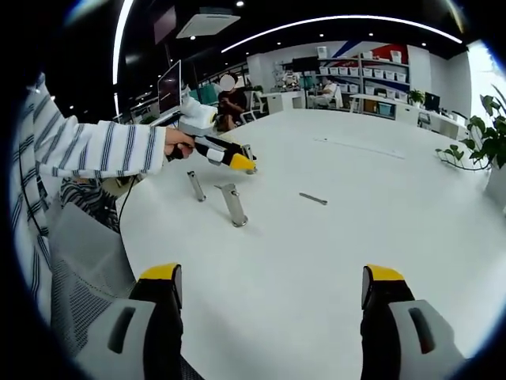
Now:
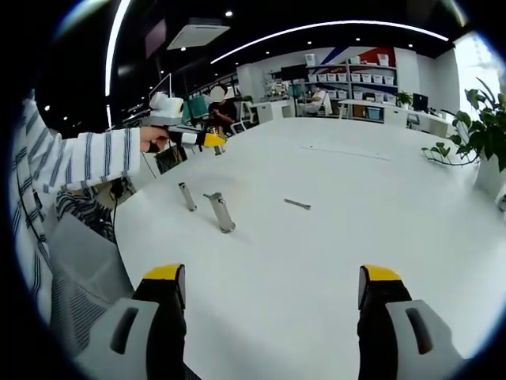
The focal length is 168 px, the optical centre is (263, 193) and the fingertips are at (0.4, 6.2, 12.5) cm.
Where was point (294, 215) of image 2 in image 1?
[307, 210]
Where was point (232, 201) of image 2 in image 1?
[244, 193]
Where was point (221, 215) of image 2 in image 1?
[234, 208]
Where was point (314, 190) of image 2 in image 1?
[327, 184]
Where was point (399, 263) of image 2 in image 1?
[405, 262]
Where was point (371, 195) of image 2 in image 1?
[384, 194]
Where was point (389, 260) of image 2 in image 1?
[396, 261]
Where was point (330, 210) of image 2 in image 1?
[344, 207]
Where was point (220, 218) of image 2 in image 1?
[232, 210]
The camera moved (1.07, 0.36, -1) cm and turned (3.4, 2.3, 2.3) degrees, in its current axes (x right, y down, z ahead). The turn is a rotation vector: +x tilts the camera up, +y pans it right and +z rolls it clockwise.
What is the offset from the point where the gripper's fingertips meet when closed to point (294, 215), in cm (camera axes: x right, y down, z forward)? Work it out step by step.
In image 1: (307, 210)
Lens distortion: small
With the camera's turn undone = (307, 210) rotated by (-3.4, -2.3, -2.3) degrees = (301, 218)
Parallax in x = 301 - 294 = 7 px, too small to triangulate
Depth ≈ 26.5 cm
Right of the camera ≈ 5.1 cm
Down from the camera ≈ 3.6 cm
Offset = (right, down, depth) - fingertips = (5.1, 3.6, 26.5) - (0.4, 6.2, 12.5) = (4.7, -2.6, 14.0) cm
Between the fingers? no
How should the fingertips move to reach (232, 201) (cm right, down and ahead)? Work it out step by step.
In image 1: (244, 193)
Lens distortion: small
With the camera's turn undone = (244, 193) rotated by (-3.4, -2.3, -2.3) degrees = (237, 204)
Parallax in x = 237 - 232 = 5 px, too small to triangulate
Depth ≈ 33.0 cm
Right of the camera = (x - centre x) × depth / focal length = (232 - 263) × 33.0 / 168 = -6.1 cm
Down from the camera = (y - centre y) × depth / focal length = (201 - 193) × 33.0 / 168 = 1.6 cm
Offset = (right, down, depth) - fingertips = (-6.1, 1.6, 33.0) - (0.4, 6.2, 12.5) = (-6.5, -4.6, 20.5) cm
Between the fingers? no
